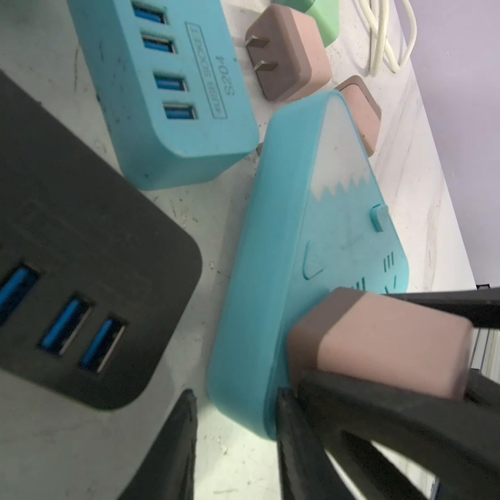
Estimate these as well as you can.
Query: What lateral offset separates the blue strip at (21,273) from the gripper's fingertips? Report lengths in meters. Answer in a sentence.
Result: The lateral move that lines the hand up with the blue strip at (21,273) is 0.047m to the left.
